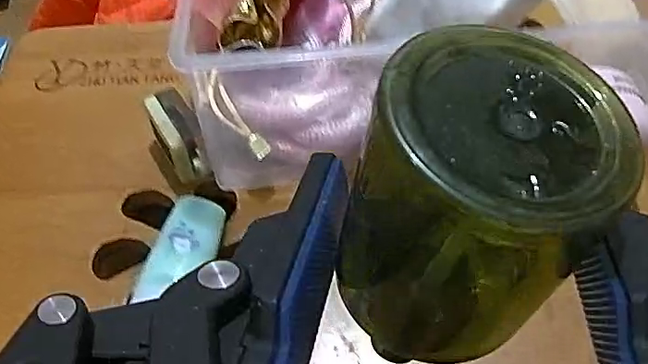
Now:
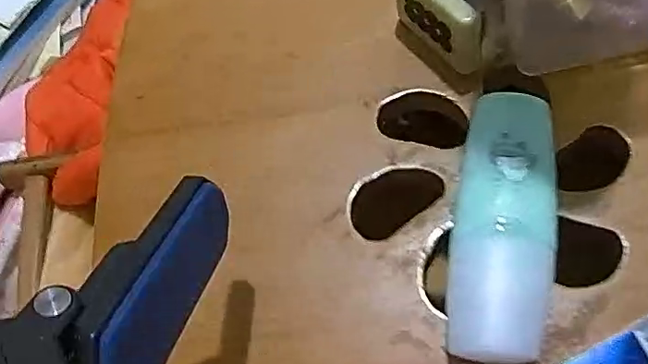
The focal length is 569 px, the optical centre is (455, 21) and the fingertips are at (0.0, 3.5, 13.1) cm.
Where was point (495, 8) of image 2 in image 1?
[200, 140]
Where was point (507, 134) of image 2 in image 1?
[184, 224]
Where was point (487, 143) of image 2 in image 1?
[170, 228]
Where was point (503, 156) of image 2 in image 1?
[177, 237]
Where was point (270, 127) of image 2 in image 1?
[61, 202]
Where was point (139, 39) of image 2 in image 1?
out of view
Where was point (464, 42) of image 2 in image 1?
[177, 161]
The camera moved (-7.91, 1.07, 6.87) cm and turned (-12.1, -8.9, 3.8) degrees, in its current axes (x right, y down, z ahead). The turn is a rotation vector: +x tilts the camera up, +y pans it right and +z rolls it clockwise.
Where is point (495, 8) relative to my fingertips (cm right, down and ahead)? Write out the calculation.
Match in image 1: (200, 140)
Lens distortion: too large to triangulate
Depth ≈ 15.8 cm
Right of the camera = (x - centre x) * depth / focal length = (495 - 455) * 15.8 / 569 = 1.1 cm
Down from the camera = (y - centre y) * depth / focal length = (8 - 21) * 15.8 / 569 = -0.4 cm
Offset = (right, down, depth) - fingertips = (1.1, -0.4, 15.8) - (0.0, 3.5, 13.1) = (1.1, -3.9, 2.7) cm
Between the fingers? no
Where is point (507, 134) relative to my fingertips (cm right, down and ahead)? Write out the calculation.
Match in image 1: (184, 224)
Lens distortion: too large to triangulate
Depth ≈ 14.1 cm
Right of the camera = (x - centre x) * depth / focal length = (507 - 455) * 14.1 / 569 = 1.3 cm
Down from the camera = (y - centre y) * depth / focal length = (134 - 21) * 14.1 / 569 = 2.8 cm
Offset = (right, down, depth) - fingertips = (1.3, 2.8, 14.1) - (0.0, 3.5, 13.1) = (1.3, -0.7, 1.0) cm
Between the fingers? maybe
